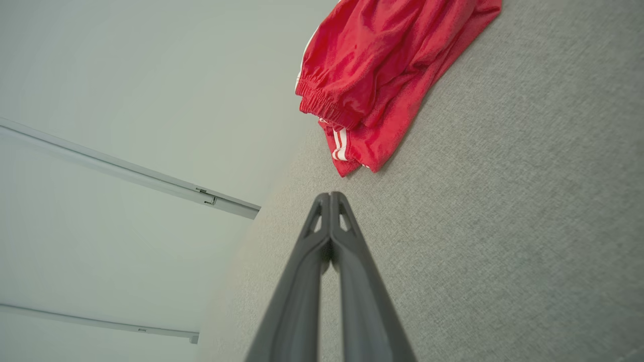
Operator: How far away from the viewer does point (593, 157) sit?
Robot: 10.6 centimeters.
Operator: point (468, 257) further from lens than point (409, 161)
Robot: No.
Operator: Compute the norm of the vector from the garment at (382, 71) to point (468, 257).
Robot: 14.3 centimeters.
Operator: Is the garment at (382, 71) nearer than 25 centimeters to the camera or not?
Robot: Yes.
Operator: Point (388, 89) — depth?
Robot: 20.0 centimeters.
Operator: From where this photo was taken, how far away is point (231, 301)?
Robot: 39.3 centimeters.
Operator: How far away from the viewer does point (565, 49) sit?
Robot: 12.4 centimeters.
Operator: How far is point (593, 157) away from point (231, 301)?
Robot: 44.3 centimeters.
